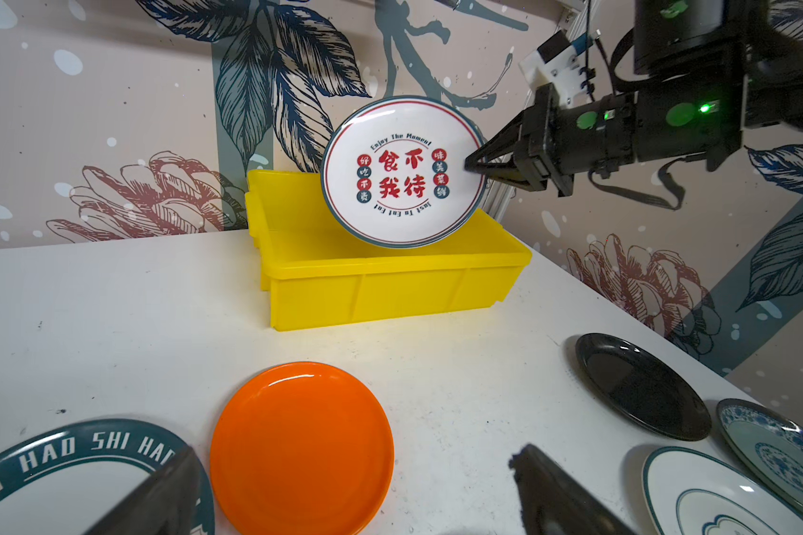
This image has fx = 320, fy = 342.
**Question:** Which side edge of the image, right or left, would the teal-rimmed plate near 64,492 reach if pushed sideways along the longest route out?
**Answer:** right

**Question:** Assuming x increases rightward, does the teal-rimmed plate near 64,492 have a larger x-coordinate than the image's centre pixel?
**Answer:** no

